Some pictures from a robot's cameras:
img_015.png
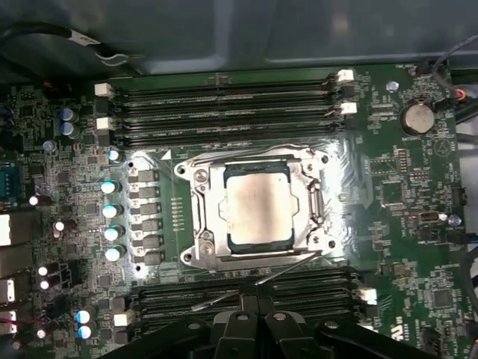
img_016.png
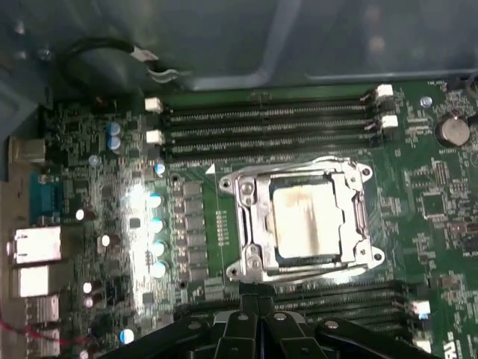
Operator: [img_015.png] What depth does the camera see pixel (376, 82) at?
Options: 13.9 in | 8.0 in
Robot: 8.0 in
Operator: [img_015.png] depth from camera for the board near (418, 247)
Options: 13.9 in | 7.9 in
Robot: 7.9 in
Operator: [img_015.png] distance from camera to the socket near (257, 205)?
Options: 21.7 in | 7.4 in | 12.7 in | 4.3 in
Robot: 7.4 in
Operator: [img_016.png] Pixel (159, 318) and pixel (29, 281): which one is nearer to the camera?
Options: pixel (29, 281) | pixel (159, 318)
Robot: pixel (29, 281)
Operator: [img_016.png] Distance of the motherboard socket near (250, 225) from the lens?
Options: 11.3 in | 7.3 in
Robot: 7.3 in
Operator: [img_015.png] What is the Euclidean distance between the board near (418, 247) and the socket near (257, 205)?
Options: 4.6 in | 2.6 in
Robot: 4.6 in
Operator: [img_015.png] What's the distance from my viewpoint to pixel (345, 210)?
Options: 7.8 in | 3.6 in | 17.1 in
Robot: 7.8 in
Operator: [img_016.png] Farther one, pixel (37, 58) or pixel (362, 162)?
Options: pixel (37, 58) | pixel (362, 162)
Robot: pixel (362, 162)
